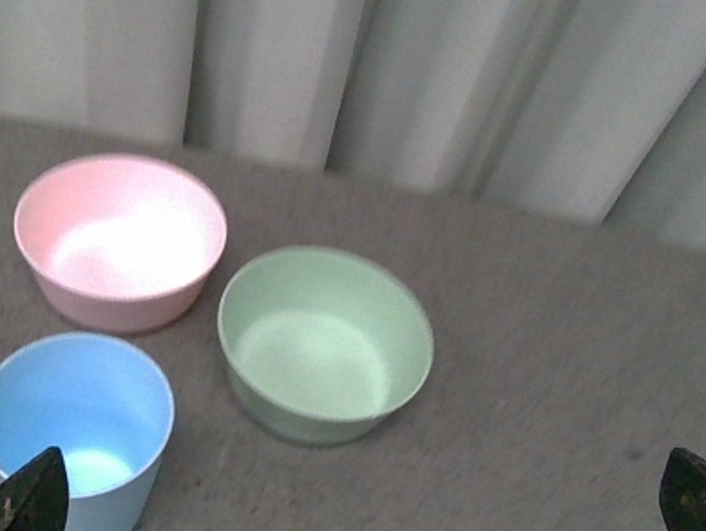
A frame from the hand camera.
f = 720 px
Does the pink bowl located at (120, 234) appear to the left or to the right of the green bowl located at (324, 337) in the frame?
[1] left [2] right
[1]
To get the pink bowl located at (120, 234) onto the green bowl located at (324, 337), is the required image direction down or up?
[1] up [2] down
[2]
